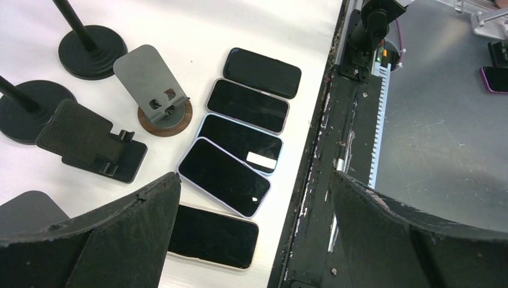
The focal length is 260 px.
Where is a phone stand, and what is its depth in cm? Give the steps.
Position in the image: (145, 76)
Edge pixels: (127, 54), (179, 133)
Span in the image = √((179 - 127)² + (133 - 54)²) = 95 px
Physical span ≈ 14.9 cm
Depth = focal length · physical span / span in the image = 260 · 14.9 / 95 = 40.8 cm
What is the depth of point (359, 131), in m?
0.515
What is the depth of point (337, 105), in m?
0.529
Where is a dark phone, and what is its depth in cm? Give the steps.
Position in the image: (214, 238)
Edge pixels: (208, 261), (219, 214)
Span in the image = √((219 - 208)² + (261 - 214)²) = 48 px
Physical span ≈ 7.0 cm
Depth = focal length · physical span / span in the image = 260 · 7.0 / 48 = 37.9 cm
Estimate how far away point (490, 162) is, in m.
0.543
